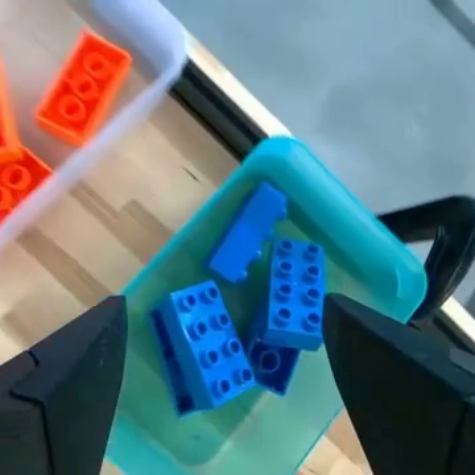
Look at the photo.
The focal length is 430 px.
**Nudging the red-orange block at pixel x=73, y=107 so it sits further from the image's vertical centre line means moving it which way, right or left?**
left

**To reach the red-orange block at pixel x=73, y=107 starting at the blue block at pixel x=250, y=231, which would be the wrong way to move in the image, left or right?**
right

